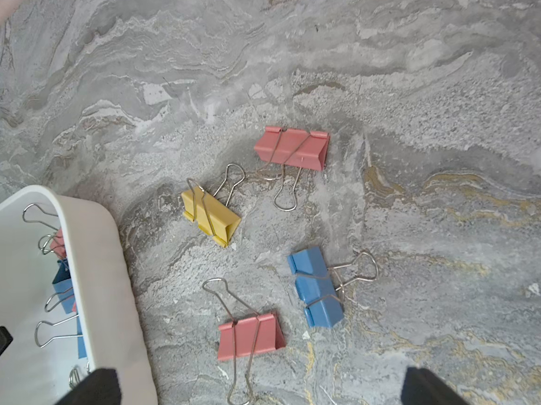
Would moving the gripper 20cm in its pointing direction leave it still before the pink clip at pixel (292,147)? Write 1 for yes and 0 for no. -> 0
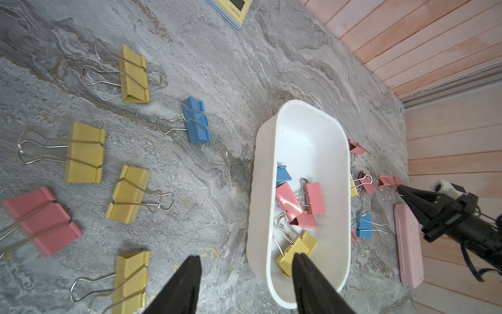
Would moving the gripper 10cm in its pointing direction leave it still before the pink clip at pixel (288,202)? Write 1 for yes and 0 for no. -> 1
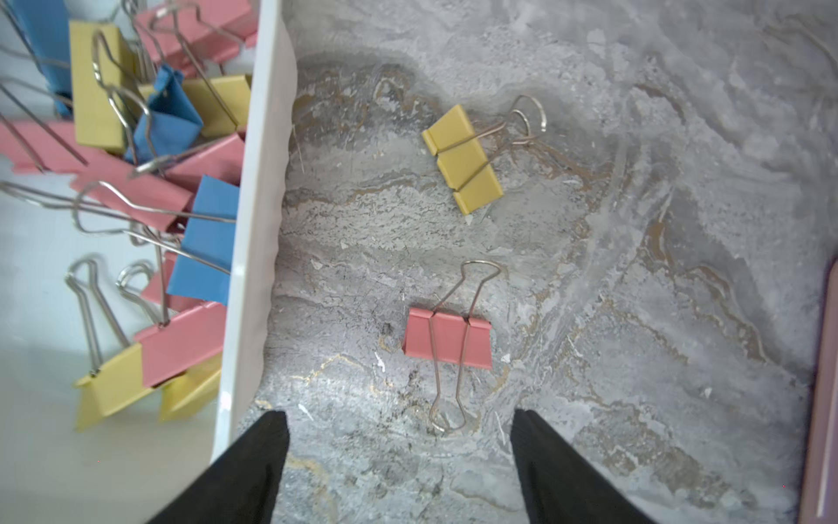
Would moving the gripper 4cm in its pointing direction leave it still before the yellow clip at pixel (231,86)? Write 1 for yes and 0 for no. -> 1
